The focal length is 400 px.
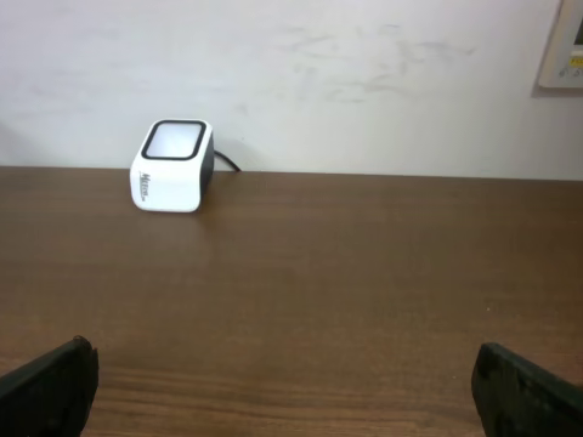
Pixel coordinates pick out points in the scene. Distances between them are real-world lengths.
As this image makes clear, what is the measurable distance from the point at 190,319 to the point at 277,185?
0.954 feet

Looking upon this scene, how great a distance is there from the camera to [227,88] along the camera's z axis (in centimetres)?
57.7

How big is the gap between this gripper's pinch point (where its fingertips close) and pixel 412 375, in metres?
0.238

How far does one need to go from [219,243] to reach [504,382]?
0.388 m

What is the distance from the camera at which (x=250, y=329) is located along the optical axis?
33.4 cm

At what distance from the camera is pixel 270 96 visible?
1.913 ft

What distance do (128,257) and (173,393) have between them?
18.9 cm

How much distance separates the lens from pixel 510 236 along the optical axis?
0.477 m

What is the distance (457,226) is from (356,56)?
0.271m

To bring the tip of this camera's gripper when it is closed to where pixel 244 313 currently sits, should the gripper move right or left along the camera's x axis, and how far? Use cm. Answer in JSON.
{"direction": "left", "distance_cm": 4.0}

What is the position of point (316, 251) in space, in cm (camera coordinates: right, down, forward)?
(2.7, 3.7, 43.8)

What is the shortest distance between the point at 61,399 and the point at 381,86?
57.2cm

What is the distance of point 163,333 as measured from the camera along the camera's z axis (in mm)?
328

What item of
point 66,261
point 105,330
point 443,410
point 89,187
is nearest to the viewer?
point 443,410

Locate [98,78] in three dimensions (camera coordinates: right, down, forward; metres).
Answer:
(-0.285, -0.208, 0.574)

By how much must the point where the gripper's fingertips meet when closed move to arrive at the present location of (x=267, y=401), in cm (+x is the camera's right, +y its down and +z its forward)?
(-1.4, 9.4, 18.1)

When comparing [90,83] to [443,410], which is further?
[90,83]

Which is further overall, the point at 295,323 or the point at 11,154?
the point at 11,154

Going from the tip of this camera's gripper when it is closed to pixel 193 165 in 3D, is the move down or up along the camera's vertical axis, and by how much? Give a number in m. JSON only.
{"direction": "up", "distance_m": 0.101}

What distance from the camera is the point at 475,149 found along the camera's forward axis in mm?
617

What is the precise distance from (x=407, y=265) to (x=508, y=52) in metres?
0.356

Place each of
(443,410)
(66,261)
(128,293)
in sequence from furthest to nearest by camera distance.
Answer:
(66,261) → (128,293) → (443,410)

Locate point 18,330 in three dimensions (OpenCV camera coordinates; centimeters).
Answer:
(-23.1, 9.5, 32.6)

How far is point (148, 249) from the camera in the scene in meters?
0.436

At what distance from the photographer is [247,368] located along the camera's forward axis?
0.981 ft

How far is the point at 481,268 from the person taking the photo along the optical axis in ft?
1.372

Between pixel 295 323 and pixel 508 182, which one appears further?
pixel 508 182
